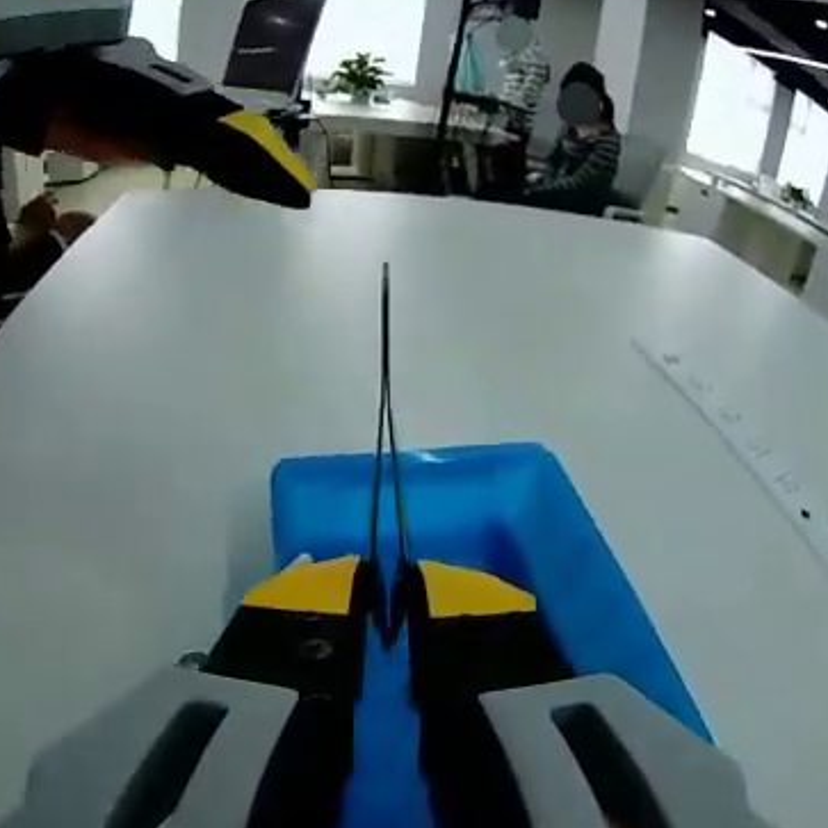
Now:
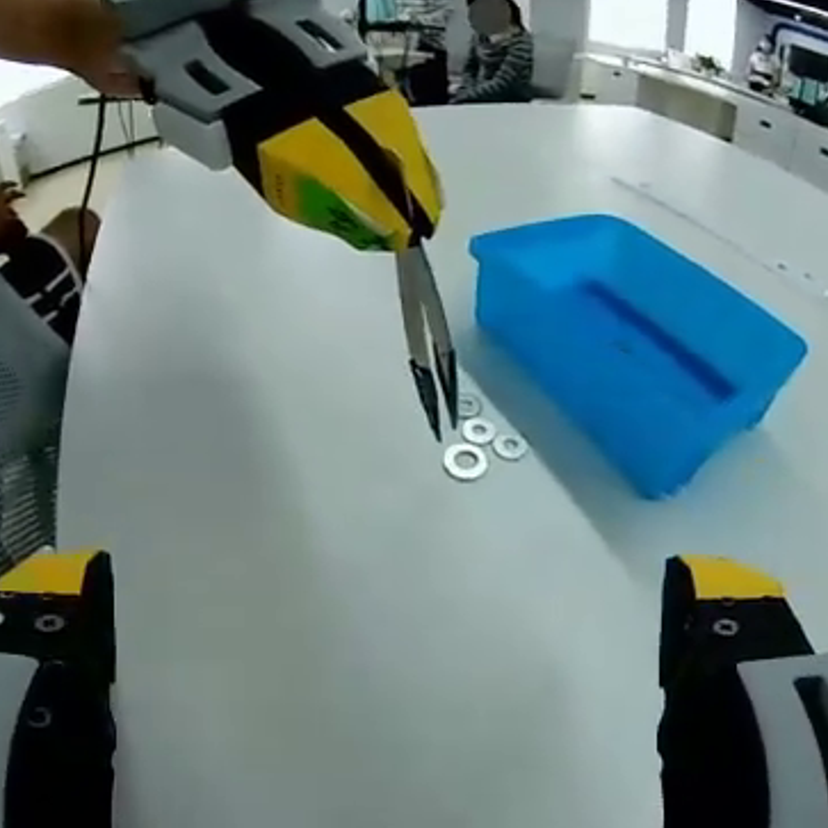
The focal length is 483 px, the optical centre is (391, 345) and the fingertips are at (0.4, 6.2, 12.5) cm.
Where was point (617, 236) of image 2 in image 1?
[535, 477]
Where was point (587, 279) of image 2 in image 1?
[490, 521]
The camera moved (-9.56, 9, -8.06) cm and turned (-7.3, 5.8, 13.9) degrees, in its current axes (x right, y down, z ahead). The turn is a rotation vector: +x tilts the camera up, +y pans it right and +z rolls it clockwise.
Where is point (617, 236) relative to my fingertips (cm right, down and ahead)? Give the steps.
Match in image 1: (535, 477)
Lens distortion: too large to triangulate
Estimated depth ≈ 29.3 cm
Right of the camera ≈ 15.1 cm
Down from the camera ≈ -7.3 cm
From the fingertips = (right, down, depth) - fingertips = (15.1, -7.3, 29.3) - (0.4, 6.2, 12.5) = (14.7, -13.5, 16.8) cm
Between the fingers? no
